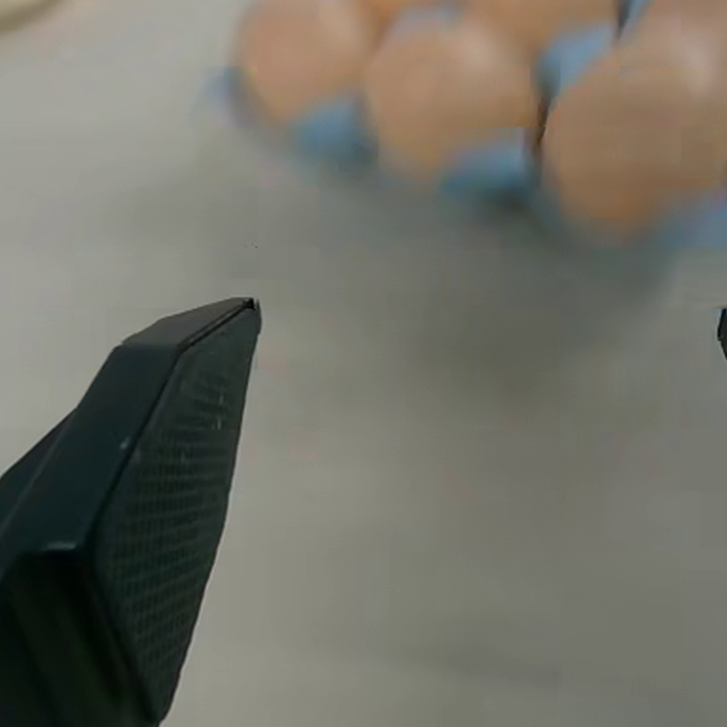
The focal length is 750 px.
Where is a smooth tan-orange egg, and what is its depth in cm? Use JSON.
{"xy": [449, 89], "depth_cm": 15.7}
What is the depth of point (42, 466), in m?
0.062
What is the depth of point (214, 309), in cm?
9.4
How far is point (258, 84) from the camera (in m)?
0.179
